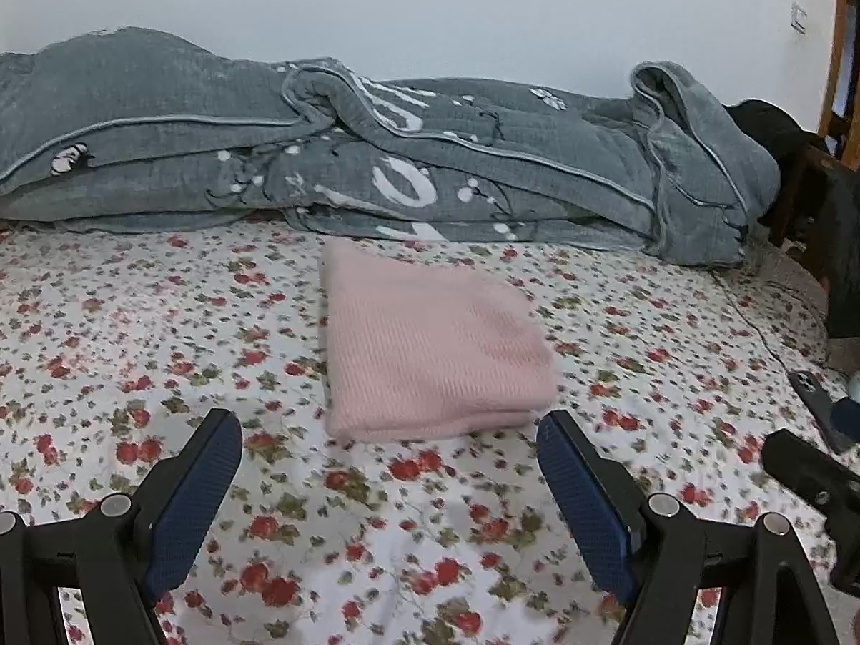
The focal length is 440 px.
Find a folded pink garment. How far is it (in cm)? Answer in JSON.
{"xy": [432, 352], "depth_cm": 36.5}
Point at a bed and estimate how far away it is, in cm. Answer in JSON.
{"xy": [39, 374], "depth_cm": 34.9}
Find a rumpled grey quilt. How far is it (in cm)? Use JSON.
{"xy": [254, 145], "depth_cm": 60.1}
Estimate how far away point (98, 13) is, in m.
0.68
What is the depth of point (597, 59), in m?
0.83
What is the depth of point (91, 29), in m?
0.69
